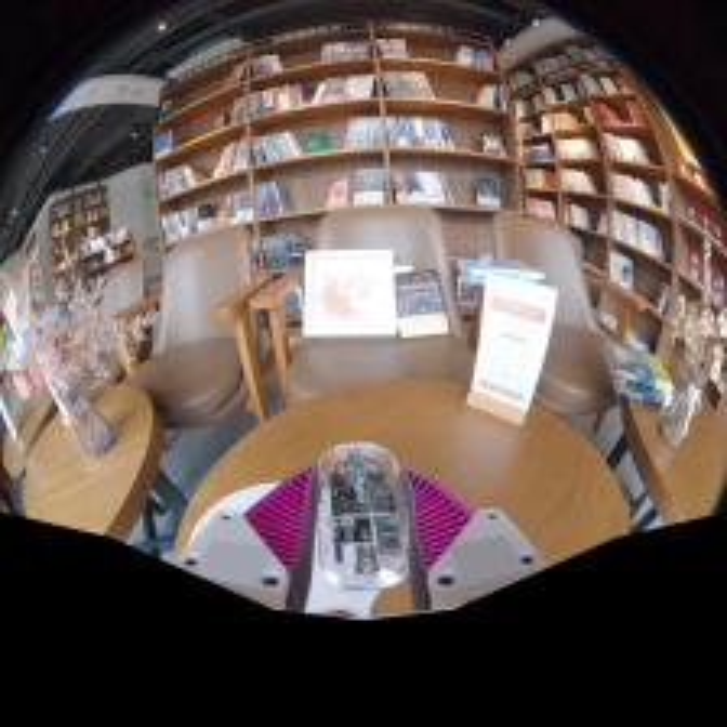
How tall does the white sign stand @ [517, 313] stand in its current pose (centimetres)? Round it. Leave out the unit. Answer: 21
